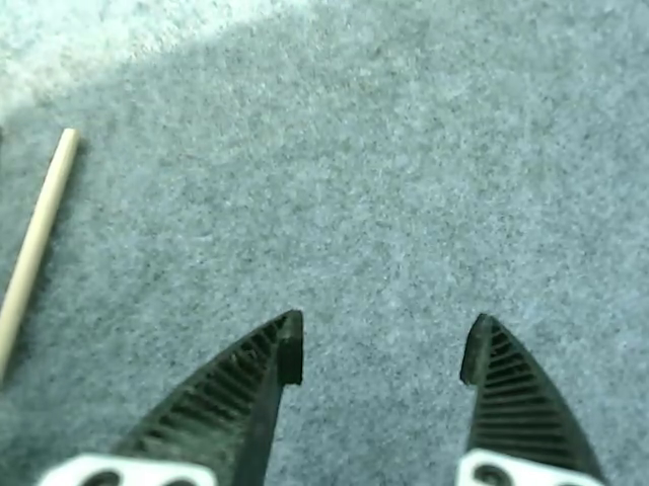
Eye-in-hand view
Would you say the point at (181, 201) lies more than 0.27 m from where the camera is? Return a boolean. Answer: False
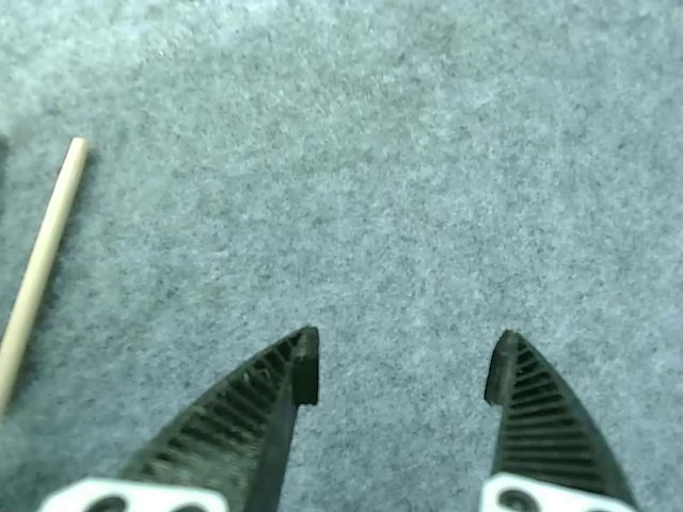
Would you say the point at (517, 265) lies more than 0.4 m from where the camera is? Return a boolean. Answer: False
